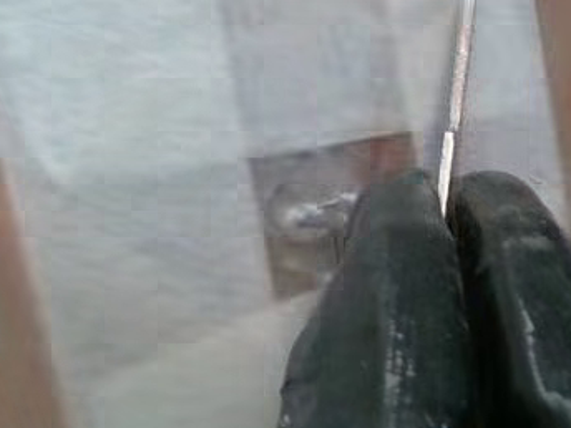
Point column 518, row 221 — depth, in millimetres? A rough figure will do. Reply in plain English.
In this image, the depth of point column 518, row 221 is roughly 79mm.
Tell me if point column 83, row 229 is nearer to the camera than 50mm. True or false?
False.
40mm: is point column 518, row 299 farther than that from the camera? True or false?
True.
